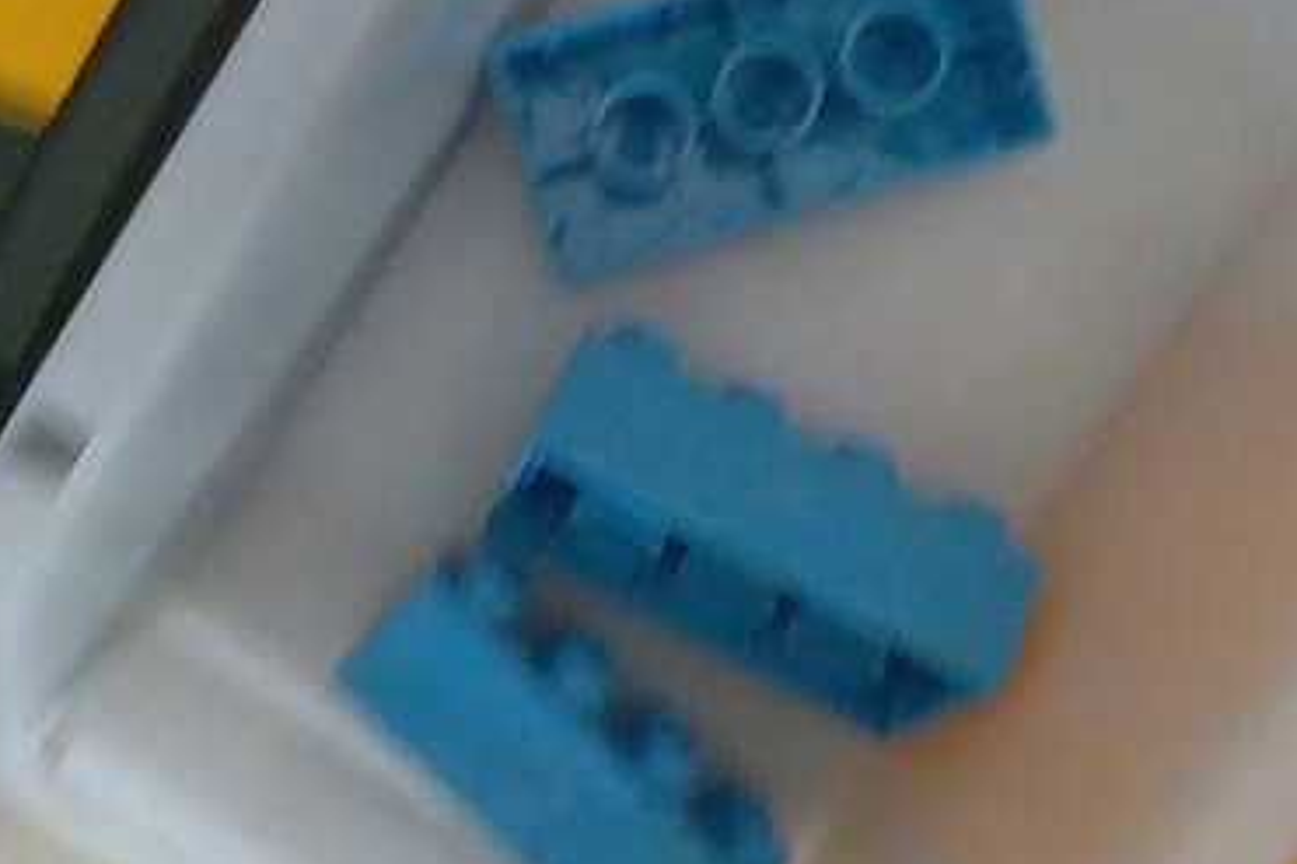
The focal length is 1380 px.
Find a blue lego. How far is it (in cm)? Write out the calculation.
Location: (718, 106)
Opposite edges: (527, 164), (1023, 16)
Span in the image = √((1023 − 527)² + (164 − 16)²) = 518 px
Physical span ≈ 6.3 cm
Depth = focal length × physical span ÷ span in the image = 1380 × 6.3 ÷ 518 = 16.8 cm
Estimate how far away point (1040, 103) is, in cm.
16.8
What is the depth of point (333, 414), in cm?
20.1
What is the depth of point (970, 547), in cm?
16.8
